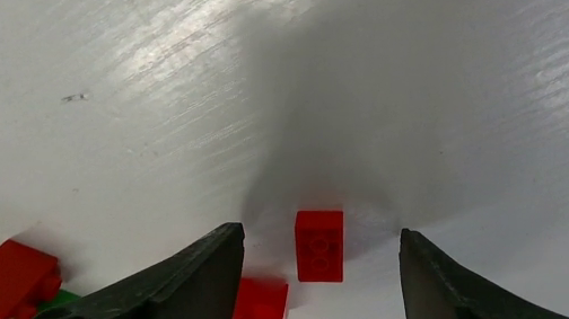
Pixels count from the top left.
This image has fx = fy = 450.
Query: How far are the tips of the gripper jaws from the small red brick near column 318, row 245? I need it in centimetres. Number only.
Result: 0.3
